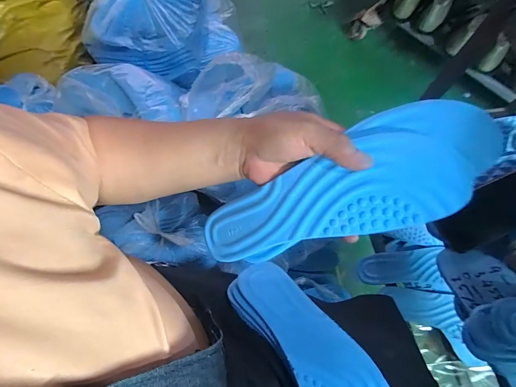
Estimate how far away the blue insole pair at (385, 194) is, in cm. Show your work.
Edge pixels: (204, 228), (503, 137)
Physical span: about 29.7 cm
Span in the image = sqrt((503 - 204)^2 + (228 - 137)^2) = 313 px
Focal length: about 300 px
Distance from the camera = focal length * physical span / span in the image = 300 * 29.7 / 313 = 28.5 cm
